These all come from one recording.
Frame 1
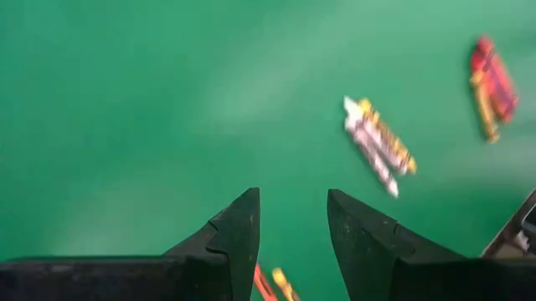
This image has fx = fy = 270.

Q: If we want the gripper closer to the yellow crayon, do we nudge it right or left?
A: right
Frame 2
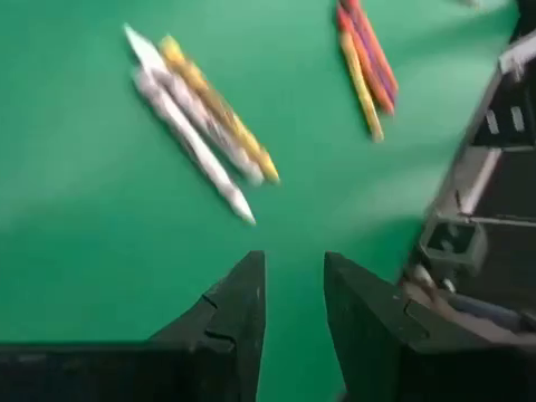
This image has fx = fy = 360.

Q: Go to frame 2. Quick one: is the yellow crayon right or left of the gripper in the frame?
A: left
